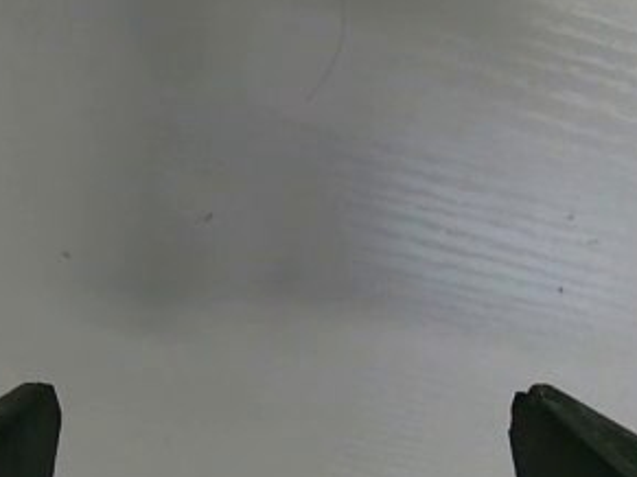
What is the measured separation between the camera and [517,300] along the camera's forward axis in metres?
0.220

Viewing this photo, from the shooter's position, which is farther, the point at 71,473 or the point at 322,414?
the point at 71,473

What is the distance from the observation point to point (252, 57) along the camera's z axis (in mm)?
197

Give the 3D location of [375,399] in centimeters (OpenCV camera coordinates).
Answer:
(1.6, 4.5, 23.9)

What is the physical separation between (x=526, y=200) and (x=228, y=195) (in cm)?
7.2

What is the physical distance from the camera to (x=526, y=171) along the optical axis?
0.203 meters

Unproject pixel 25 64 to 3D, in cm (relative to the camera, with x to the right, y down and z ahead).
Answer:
(-6.9, -4.1, 20.2)

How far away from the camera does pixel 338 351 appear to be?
232 mm

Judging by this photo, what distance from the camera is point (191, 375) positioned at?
0.241 metres

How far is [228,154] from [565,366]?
0.342ft

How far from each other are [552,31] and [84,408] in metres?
0.164

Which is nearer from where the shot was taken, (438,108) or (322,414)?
(438,108)

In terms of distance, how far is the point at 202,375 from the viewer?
0.240 meters

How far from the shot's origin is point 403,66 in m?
0.195

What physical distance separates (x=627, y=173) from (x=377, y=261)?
6.3 cm

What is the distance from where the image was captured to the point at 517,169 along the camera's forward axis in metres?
0.203

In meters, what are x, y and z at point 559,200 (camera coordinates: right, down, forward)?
(0.057, -0.009, 0.206)

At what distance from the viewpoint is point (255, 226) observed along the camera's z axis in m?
0.217

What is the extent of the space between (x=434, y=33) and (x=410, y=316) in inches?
2.89

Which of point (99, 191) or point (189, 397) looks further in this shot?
point (189, 397)

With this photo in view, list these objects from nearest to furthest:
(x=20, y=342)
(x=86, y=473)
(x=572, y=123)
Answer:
1. (x=572, y=123)
2. (x=20, y=342)
3. (x=86, y=473)

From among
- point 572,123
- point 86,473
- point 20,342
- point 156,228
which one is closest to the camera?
point 572,123

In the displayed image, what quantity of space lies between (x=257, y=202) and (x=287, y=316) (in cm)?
3.4
